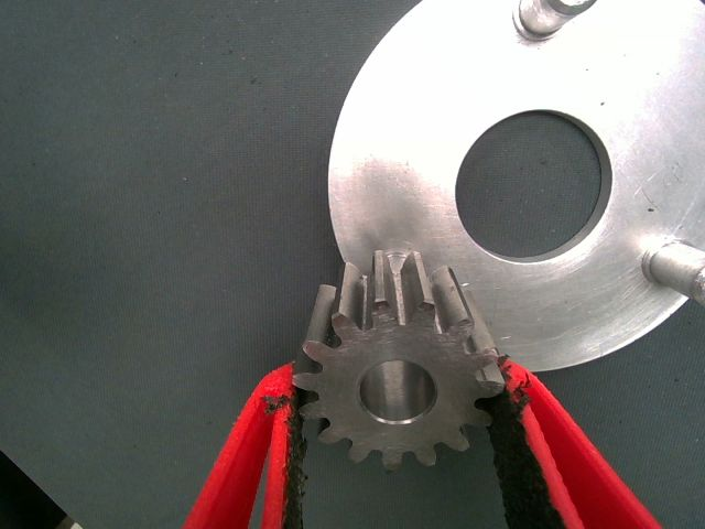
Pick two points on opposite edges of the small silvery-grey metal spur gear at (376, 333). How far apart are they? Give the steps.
Real size ≈ 4.6 cm
Edges: (344, 267), (436, 457)
Apparent size = √((436 − 344)² + (457 − 267)²) = 211 px
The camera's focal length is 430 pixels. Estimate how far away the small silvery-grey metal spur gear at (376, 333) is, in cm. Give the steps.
Depth = focal length × real size ÷ apparent size = 430 × 4.6 ÷ 211 = 9.4 cm
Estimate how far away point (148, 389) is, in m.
0.184
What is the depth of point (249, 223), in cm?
15.8
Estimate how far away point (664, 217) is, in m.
0.137
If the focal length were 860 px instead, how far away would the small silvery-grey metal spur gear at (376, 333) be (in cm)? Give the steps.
Depth = focal length × real size ÷ apparent size = 860 × 4.6 ÷ 211 = 18.7 cm
